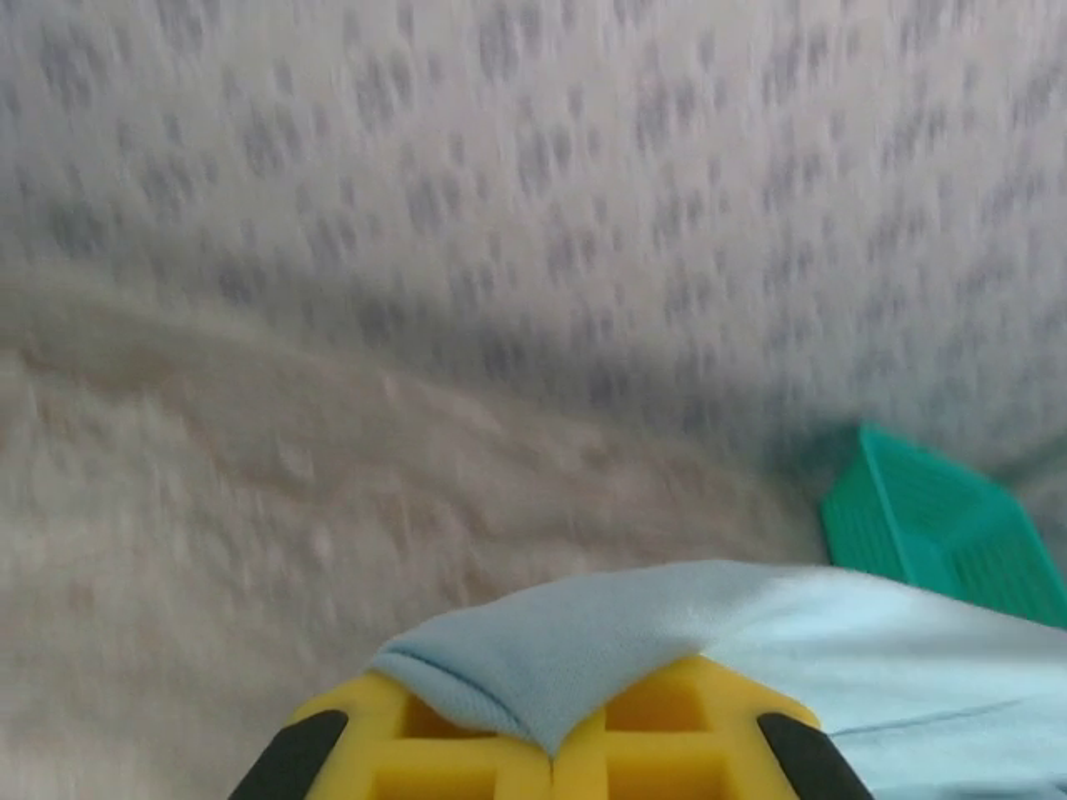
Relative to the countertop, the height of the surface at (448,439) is 0.0 inches.
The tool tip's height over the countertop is 13.8 inches.
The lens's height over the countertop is 17.1 inches.
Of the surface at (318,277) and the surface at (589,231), the surface at (589,231) is higher.
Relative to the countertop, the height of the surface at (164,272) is 0.7 inches.
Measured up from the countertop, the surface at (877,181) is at 12.6 inches.
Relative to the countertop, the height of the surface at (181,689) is 0.0 inches.
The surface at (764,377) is 4.5 inches above the countertop.
